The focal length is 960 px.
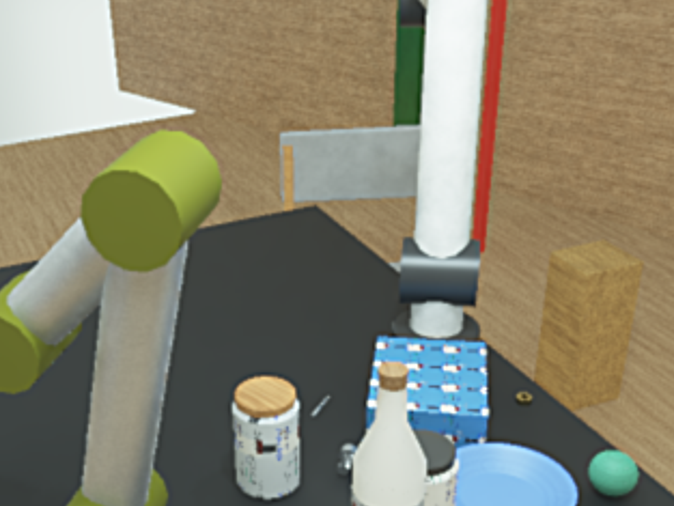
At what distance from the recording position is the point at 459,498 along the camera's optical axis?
1245mm

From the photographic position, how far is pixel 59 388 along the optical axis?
1.476 metres

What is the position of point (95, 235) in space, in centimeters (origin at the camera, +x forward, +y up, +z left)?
(84.1, 1.6, 21.4)

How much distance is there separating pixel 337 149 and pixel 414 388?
4.329 ft

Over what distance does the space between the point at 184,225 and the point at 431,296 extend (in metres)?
0.754

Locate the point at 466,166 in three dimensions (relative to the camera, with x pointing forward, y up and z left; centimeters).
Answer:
(147.7, 12.3, -18.4)

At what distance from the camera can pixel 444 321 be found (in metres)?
1.547

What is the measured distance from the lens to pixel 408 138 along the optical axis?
8.556 ft

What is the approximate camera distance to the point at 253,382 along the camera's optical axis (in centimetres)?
123.5

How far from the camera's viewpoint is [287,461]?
1.222 meters

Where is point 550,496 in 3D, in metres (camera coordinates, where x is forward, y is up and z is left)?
(1.248, -0.309, -0.266)

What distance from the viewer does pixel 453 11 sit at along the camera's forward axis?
1.410 meters

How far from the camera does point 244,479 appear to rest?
4.051ft

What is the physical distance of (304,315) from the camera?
1.697 meters
